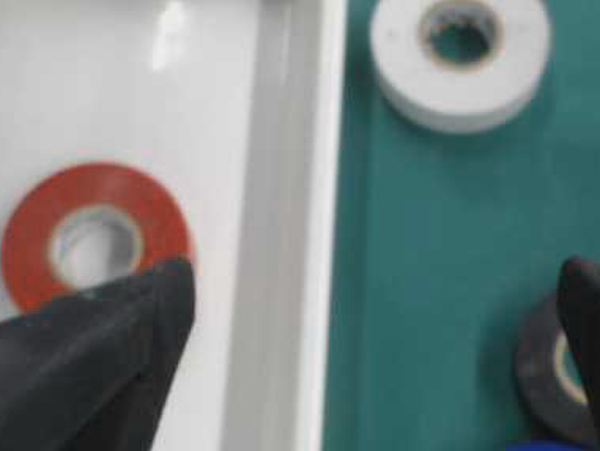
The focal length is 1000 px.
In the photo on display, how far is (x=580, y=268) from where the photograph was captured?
0.497 feet

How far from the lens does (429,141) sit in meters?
0.43

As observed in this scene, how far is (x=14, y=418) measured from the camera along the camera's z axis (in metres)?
0.10

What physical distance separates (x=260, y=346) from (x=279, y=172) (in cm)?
7.6

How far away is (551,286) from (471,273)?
3.3 centimetres

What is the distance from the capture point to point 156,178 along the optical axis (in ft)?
1.42

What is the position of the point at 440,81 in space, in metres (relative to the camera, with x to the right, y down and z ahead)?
(0.059, -0.061, 0.422)

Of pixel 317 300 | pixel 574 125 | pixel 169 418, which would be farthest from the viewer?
pixel 574 125

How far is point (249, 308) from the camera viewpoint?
1.350 feet

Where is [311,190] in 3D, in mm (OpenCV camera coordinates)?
(4, -14, 386)

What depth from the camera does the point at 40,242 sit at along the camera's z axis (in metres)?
0.40

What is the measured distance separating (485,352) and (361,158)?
99mm

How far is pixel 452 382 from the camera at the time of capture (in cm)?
39.7

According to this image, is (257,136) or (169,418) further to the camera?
(257,136)

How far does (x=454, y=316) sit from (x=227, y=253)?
0.10m

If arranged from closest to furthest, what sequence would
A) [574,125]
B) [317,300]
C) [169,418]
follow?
1. [317,300]
2. [169,418]
3. [574,125]

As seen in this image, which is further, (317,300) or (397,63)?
(397,63)

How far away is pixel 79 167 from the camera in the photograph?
16.16 inches

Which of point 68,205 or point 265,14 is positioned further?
point 265,14

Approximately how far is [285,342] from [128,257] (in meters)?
0.08

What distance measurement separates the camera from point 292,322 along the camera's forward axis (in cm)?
38.6

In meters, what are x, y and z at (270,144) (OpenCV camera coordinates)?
(-0.013, -0.035, 0.435)

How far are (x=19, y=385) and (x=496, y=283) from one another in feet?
1.06
